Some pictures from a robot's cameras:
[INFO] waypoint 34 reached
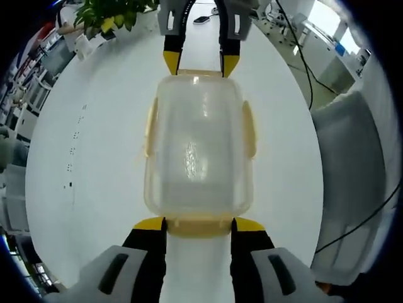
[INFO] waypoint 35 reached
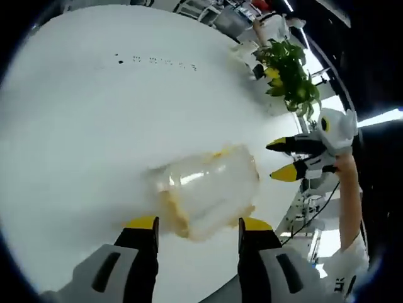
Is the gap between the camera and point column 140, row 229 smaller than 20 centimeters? yes
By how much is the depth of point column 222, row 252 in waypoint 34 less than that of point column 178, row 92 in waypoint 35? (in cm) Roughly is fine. 10
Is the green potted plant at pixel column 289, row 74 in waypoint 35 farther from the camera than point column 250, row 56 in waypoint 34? yes
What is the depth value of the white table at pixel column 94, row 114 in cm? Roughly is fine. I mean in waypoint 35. 16
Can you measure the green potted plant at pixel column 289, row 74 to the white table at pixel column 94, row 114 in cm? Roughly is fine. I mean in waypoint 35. 60
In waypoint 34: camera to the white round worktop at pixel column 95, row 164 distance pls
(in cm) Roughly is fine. 22
